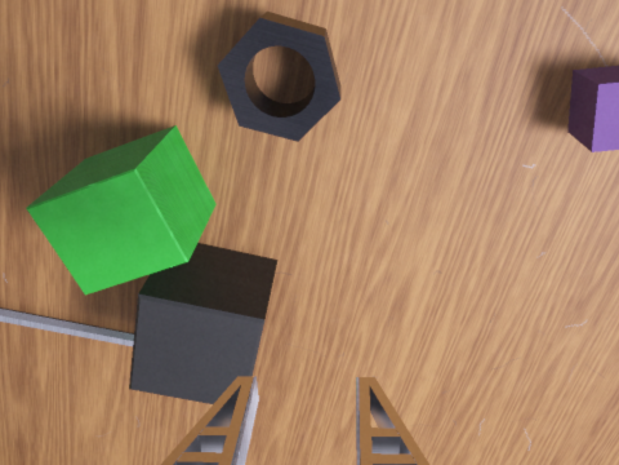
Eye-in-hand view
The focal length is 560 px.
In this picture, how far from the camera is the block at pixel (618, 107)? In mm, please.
189
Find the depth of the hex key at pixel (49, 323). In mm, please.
270
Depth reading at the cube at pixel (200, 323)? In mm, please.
213
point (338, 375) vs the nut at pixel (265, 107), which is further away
point (338, 375)
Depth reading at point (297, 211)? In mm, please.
242
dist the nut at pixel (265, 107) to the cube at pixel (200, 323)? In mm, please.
84
